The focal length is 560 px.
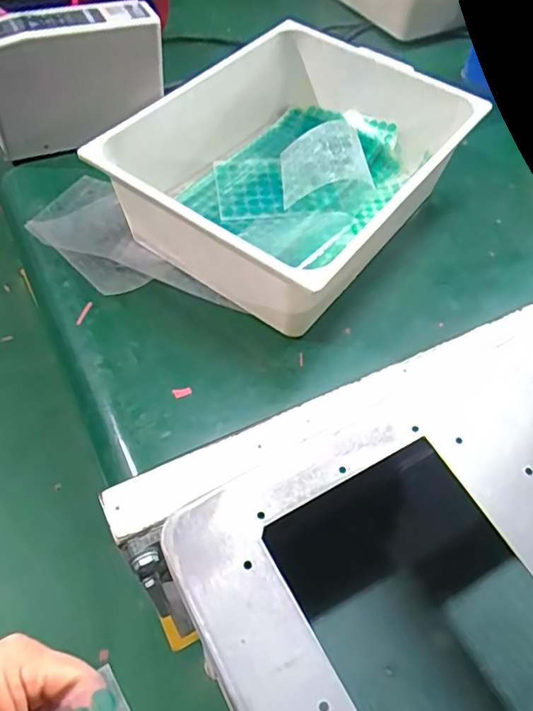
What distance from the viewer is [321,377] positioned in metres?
0.54

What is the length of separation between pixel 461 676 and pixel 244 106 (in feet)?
2.20

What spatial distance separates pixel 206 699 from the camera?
1016 mm

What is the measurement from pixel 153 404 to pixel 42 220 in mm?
258

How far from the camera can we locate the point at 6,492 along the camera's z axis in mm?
1324

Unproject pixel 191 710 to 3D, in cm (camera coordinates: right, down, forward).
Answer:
(-13.5, 64.3, 101.0)

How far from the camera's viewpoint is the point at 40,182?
68.1 cm

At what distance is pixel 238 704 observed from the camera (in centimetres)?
28.3

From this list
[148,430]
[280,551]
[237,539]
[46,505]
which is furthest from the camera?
[46,505]

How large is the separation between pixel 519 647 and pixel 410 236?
0.44m

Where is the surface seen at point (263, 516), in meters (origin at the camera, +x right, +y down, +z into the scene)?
(-0.002, 0.097, 0.335)

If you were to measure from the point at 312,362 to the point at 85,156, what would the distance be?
296 millimetres

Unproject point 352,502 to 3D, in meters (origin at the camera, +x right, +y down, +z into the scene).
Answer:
(0.072, 0.124, 0.470)

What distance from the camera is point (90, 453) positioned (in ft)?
4.21

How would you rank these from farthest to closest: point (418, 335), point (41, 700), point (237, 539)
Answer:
point (418, 335)
point (237, 539)
point (41, 700)

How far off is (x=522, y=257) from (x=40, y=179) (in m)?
0.58

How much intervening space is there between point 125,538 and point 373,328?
31.7 centimetres

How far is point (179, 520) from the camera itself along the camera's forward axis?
332 mm

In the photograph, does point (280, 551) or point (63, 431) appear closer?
point (280, 551)

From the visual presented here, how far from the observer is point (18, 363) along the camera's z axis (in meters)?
1.43

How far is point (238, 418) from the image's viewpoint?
0.51m

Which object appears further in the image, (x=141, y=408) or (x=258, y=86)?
(x=258, y=86)

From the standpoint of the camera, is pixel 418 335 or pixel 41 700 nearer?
pixel 41 700
